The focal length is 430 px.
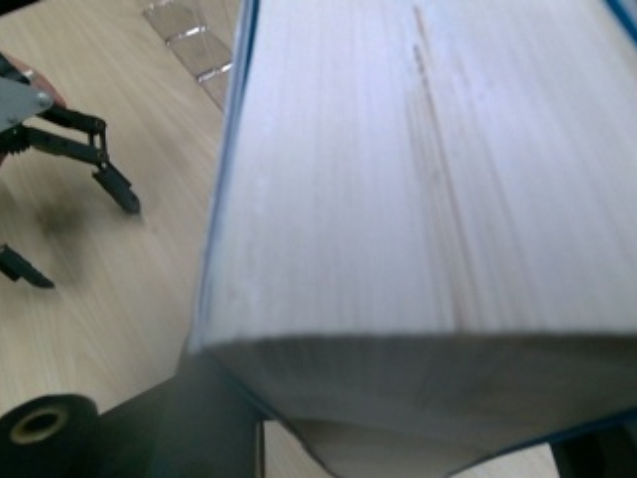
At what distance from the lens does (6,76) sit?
251 mm

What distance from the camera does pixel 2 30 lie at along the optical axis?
20.18 inches

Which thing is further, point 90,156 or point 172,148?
point 172,148

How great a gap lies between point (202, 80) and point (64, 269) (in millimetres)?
214

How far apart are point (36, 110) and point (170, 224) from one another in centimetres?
11.7

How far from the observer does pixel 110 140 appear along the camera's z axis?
1.297 ft

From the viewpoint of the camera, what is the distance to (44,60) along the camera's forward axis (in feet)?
1.550

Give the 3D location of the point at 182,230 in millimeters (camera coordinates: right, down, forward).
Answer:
(-102, -7, 333)

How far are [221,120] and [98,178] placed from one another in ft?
0.378

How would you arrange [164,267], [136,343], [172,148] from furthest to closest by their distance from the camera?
1. [172,148]
2. [164,267]
3. [136,343]

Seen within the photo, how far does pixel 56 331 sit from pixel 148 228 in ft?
0.302

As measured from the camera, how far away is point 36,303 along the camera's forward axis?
1.036 ft

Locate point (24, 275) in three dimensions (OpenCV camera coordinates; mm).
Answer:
(-188, 24, 289)

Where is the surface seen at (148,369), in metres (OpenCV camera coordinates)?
(-0.107, 0.082, 0.280)

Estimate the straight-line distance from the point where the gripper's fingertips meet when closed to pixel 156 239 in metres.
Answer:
0.259

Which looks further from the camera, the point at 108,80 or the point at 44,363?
the point at 108,80

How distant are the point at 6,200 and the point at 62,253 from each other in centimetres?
8.6

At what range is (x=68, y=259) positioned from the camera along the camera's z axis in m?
0.332

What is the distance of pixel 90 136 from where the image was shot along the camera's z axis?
12.79 inches

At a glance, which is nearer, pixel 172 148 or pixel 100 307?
pixel 100 307

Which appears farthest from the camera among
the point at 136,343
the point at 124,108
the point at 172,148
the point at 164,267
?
the point at 124,108

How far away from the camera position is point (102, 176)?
12.86 inches

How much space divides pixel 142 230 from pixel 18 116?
4.60 inches

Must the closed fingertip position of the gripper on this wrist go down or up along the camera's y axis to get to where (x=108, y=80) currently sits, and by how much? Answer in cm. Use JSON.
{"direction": "up", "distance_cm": 16.3}

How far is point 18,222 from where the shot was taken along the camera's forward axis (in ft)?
1.174

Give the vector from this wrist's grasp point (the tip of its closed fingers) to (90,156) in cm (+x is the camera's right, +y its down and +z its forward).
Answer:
(-17.9, -6.6, 20.8)
